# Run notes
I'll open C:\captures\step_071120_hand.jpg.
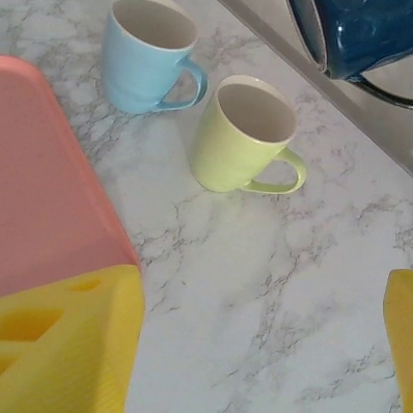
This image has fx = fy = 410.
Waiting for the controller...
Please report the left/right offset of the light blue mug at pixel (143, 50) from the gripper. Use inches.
4 inches to the left.
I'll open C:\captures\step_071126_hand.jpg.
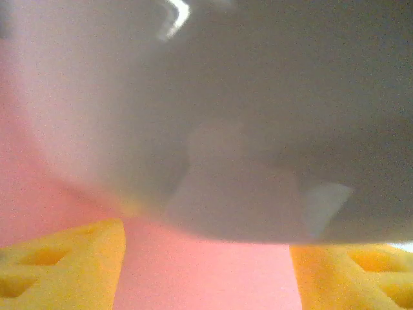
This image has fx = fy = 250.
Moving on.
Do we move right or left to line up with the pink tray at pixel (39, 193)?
Left.
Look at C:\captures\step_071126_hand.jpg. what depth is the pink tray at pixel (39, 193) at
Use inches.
4 inches.
